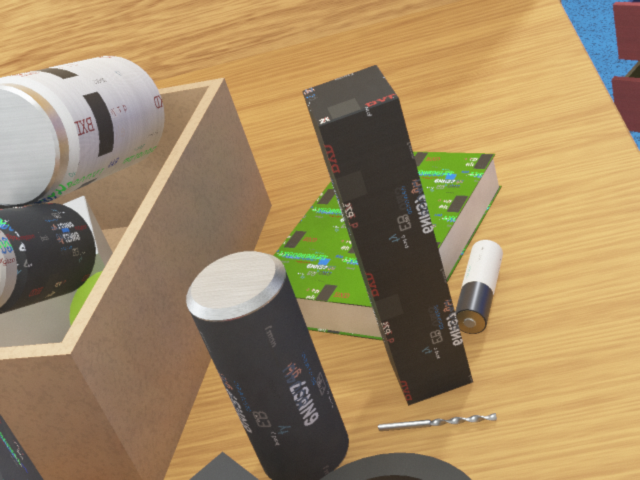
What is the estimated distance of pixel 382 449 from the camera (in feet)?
1.808

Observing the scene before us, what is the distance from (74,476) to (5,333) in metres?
0.172

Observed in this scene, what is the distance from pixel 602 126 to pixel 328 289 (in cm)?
27.5

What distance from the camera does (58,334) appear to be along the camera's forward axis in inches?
28.14

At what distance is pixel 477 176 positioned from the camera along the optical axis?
69.4 centimetres

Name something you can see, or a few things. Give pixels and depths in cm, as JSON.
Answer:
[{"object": "can", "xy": [269, 365], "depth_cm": 49.0}]

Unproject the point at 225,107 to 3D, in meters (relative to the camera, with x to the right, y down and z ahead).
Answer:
(-0.071, -0.100, 0.729)

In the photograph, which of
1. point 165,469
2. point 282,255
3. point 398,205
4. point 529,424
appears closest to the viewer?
point 398,205

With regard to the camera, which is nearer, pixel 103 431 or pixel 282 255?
pixel 103 431

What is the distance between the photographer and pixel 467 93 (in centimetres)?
86.0

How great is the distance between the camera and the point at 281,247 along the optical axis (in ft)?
2.267

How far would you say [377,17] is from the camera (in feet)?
3.407

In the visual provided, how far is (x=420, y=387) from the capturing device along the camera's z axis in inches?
22.28

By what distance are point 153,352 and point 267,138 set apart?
1.168 ft

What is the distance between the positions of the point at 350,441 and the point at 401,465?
9.1 centimetres

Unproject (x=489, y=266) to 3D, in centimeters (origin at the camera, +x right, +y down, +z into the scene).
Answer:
(11.0, 1.7, 62.7)

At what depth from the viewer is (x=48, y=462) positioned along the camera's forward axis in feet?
1.851

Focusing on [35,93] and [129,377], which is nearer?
[129,377]
